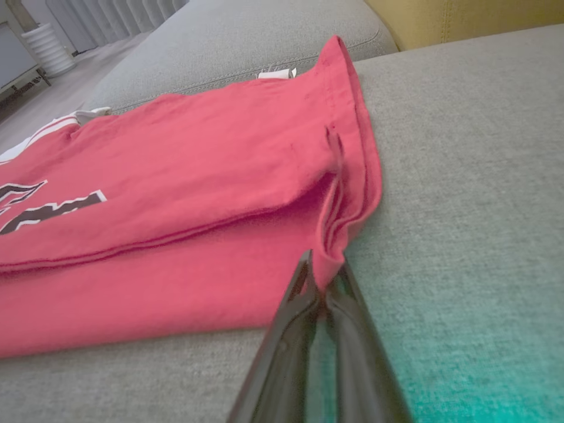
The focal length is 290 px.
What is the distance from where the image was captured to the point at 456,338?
2.89 inches

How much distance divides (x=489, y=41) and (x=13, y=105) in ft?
10.745

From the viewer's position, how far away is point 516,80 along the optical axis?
6.20 inches

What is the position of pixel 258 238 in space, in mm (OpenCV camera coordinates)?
(-9, 11, 112)

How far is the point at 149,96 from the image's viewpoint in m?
0.481

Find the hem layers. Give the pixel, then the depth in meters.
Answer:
(333, 259), 0.089 meters

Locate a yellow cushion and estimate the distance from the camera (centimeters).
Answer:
[501, 18], 31.9 centimeters

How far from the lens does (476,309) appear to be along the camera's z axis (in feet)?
0.252

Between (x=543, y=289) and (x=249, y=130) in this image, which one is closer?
(x=543, y=289)

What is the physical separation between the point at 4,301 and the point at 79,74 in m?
3.089

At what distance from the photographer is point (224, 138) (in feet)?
0.592

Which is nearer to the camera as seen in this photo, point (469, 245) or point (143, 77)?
point (469, 245)

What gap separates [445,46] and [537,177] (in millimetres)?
190

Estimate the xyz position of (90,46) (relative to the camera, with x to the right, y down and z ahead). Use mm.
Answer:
(-2053, -1775, 3460)

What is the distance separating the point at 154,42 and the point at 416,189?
26.67 inches

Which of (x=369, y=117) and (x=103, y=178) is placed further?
(x=103, y=178)

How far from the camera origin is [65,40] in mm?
3376

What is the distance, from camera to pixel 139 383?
93mm

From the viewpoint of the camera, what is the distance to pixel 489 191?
104mm
